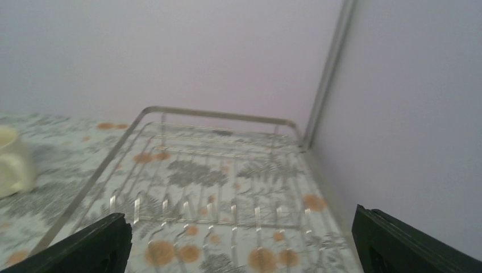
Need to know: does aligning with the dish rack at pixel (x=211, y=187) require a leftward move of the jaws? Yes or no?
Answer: yes
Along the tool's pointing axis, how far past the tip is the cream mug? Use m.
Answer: approximately 0.225 m
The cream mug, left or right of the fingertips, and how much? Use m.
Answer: 0.342 m left
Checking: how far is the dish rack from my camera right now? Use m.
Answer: approximately 0.472 m
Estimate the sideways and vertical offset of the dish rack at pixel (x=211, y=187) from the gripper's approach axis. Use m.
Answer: 0.069 m left; 0.217 m down
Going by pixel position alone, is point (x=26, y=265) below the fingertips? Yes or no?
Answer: yes
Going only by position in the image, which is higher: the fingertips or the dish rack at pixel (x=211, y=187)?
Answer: the dish rack at pixel (x=211, y=187)
